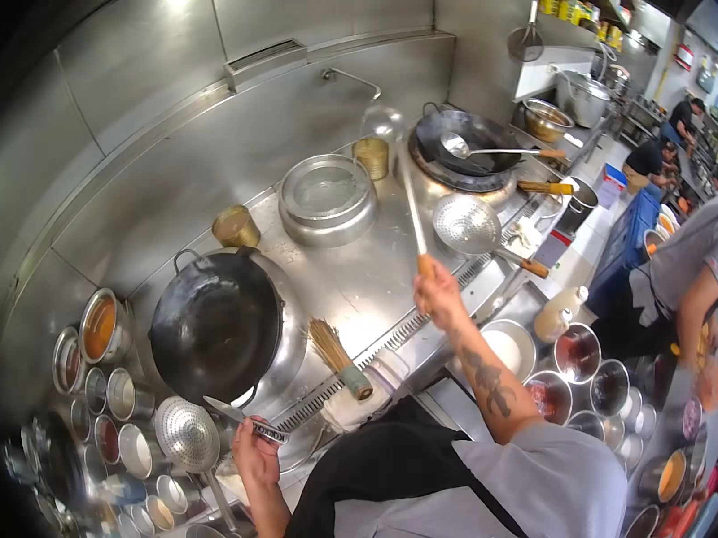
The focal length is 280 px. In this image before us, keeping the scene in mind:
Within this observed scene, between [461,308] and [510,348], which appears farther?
[510,348]

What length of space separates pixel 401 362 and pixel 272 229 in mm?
695

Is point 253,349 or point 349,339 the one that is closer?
point 253,349

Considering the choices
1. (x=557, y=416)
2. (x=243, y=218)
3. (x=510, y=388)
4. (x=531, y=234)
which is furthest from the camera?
(x=243, y=218)

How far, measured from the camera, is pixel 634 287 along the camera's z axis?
595 mm

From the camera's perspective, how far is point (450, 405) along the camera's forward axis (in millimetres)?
1180

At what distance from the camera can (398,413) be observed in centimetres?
137.7

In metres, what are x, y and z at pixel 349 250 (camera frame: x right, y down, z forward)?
(-0.032, -0.065, 0.983)

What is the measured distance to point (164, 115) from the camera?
0.665 meters

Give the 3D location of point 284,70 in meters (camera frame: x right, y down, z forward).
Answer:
(-0.265, -0.664, 0.734)

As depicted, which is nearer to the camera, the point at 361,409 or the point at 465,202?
the point at 361,409

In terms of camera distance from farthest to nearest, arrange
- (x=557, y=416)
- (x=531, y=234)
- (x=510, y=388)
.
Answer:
(x=531, y=234)
(x=557, y=416)
(x=510, y=388)

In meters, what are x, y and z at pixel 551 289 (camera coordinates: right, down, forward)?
(1.299, 0.145, 1.548)

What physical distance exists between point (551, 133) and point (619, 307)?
1202 millimetres

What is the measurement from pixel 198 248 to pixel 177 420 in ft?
2.018

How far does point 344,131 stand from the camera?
126.4 cm

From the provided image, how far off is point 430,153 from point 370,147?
27.9cm

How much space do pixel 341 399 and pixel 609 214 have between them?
280.9 centimetres

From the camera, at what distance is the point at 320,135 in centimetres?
121.1

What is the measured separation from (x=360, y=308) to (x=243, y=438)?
0.573m

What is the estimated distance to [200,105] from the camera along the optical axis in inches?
28.97

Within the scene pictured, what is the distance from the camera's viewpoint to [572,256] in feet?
5.428

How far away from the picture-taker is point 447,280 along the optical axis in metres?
0.484
